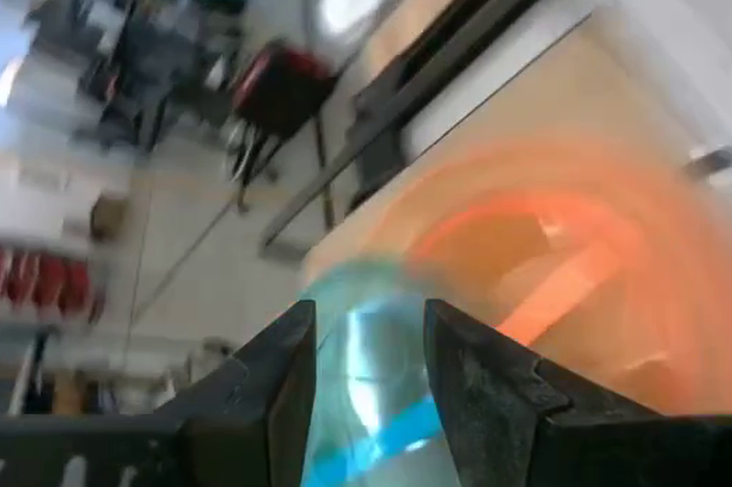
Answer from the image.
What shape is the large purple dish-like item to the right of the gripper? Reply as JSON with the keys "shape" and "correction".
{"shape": "round", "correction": "The large dish-like item is orange, not purple."}
Determine whether the gripper is lined up with the orange plate seen at <573, 254> to a tolerance of 4 cm.
No
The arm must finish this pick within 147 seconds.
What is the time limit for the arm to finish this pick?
The time limit is 147 seconds.
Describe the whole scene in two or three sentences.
Two black gripper fingers are around a translucent teal item with a bright blue strip, beside a large round orange item on a pale tan surface. Behind them is a tilted, motion-blurred room with a light floor, a chair and a row of red shapes at the left.
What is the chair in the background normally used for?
It is normally used for sitting on.
